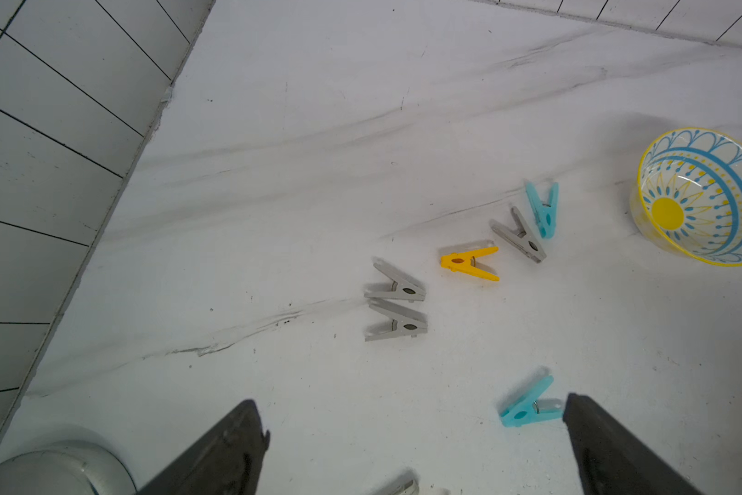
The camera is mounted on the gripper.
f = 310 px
Operator: Suppose a half-photo thumbnail must include the teal clothespin at [546, 211]. Which half, right or left, should it show?
A. left
B. right
Robot: B
Operator: In which direction, right or left, would the teal clothespin at [546, 211] travel across the frame if it were taken away from the middle?
A. left
B. right
Robot: B
